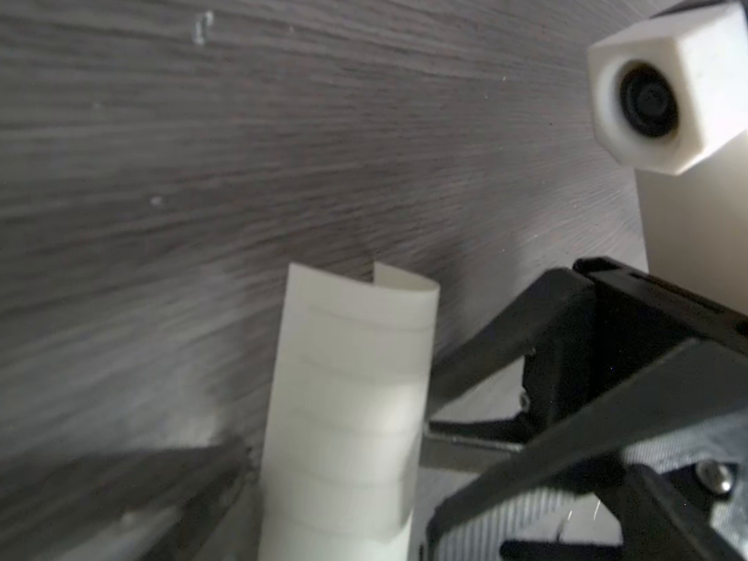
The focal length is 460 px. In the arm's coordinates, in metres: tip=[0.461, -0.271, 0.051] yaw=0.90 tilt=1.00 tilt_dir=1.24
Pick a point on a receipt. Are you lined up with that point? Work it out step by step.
Receipt: at (342, 464)
Going straight down, the gripper lands at: (431, 491)
Gap right in the image ~ -0.009 m
Gap up in the image ~ 0.005 m
Image right, in the arm's axes = (cos(yaw), sin(yaw)) = (cos(0.90), sin(0.90)) = (0.622, 0.783)
Image up, in the arm's axes = (-sin(yaw), cos(yaw)) = (-0.783, 0.622)
Move = gap right * image right + gap up * image up = -0.009 * (0.622, 0.783) + 0.005 * (-0.783, 0.622) = (-0.010, -0.004) m
Goal = tip + move = (0.461, -0.271) + (-0.010, -0.004) = (0.451, -0.275) m
Distance to move = sqrt((-0.010)**2 + (-0.004)**2) = 0.011 m
Lined up (within 0.02 m)? 0.011 < 0.02, so yes
